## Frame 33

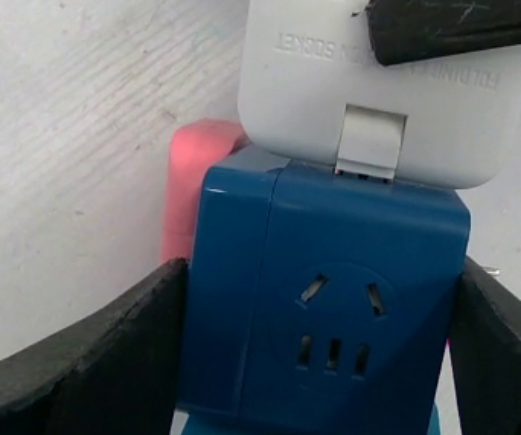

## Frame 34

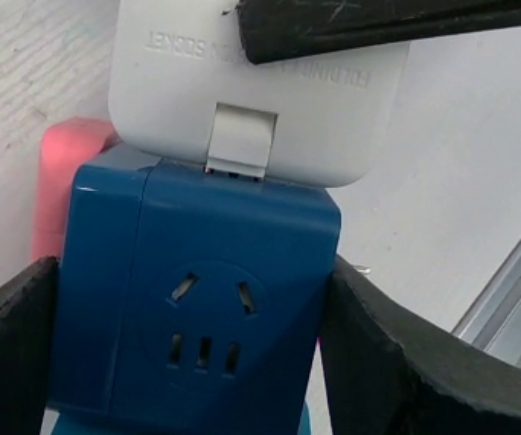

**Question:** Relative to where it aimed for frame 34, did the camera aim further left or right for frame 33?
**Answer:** Left

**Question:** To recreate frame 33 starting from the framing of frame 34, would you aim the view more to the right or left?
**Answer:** Left

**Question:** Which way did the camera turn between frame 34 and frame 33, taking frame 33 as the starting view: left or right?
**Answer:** Right

